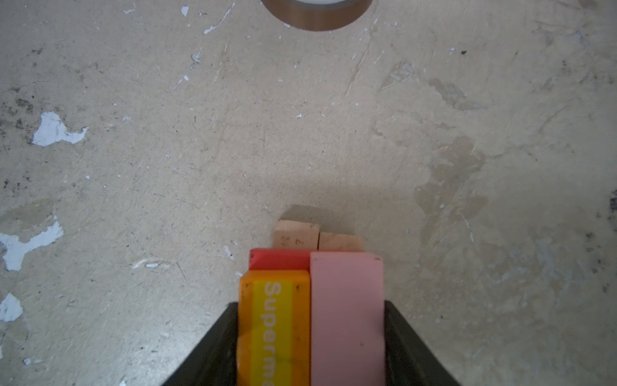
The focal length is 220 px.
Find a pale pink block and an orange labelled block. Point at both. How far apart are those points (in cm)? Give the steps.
Pale pink block: pixel (348, 342), depth ≈ 8.4 cm
Orange labelled block: pixel (273, 354), depth ≈ 8.2 cm
Offset across the image ≈ 2.9 cm
Depth offset = 8.4 - 8.2 = 0.2 cm
Total distance = √(offset across the image² + depth offset²) = √(2.9² + 0.2²) = 2.9 cm
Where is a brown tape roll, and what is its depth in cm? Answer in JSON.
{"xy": [311, 16], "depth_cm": 14.5}
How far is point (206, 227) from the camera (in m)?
0.131
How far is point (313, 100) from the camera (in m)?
0.146
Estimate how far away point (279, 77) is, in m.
0.147
